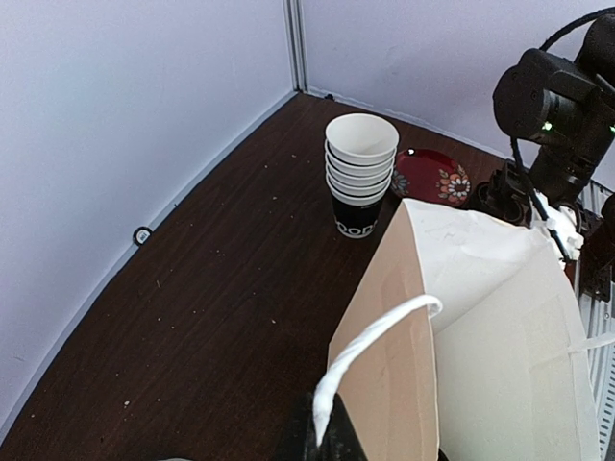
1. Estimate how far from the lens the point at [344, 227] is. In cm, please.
About 48.4 cm.
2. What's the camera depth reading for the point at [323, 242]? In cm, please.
About 50.2 cm.
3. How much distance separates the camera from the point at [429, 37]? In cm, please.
About 54.7 cm.
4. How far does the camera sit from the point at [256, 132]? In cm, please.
About 67.8 cm.
